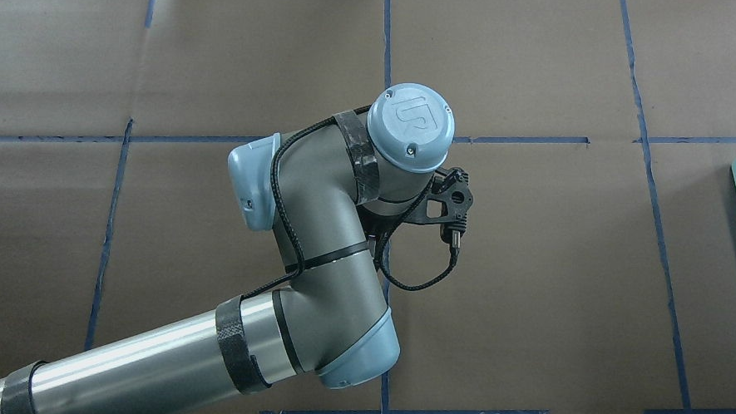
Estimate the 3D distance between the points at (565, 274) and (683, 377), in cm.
20.1
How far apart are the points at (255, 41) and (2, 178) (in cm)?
43.4
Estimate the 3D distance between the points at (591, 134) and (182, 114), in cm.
63.7
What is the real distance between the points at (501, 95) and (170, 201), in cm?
53.5
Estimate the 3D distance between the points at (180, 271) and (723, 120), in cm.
85.6
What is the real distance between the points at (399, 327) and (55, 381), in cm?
43.5
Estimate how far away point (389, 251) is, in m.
0.833
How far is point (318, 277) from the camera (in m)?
0.477
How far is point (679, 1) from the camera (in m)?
0.995
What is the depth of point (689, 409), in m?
0.762
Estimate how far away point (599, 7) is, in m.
0.989
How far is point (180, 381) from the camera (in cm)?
45.9
